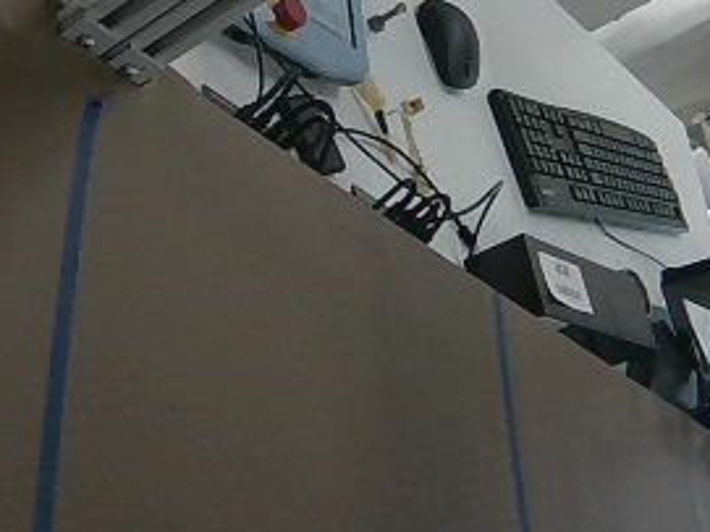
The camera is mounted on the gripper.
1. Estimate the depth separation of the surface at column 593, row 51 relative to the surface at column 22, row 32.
around 1085 millimetres
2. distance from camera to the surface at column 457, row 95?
around 1298 millimetres
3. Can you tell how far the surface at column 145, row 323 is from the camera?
around 637 millimetres
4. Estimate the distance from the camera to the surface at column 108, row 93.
around 678 millimetres
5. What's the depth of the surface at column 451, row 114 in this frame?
around 1269 millimetres
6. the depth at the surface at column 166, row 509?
around 603 millimetres
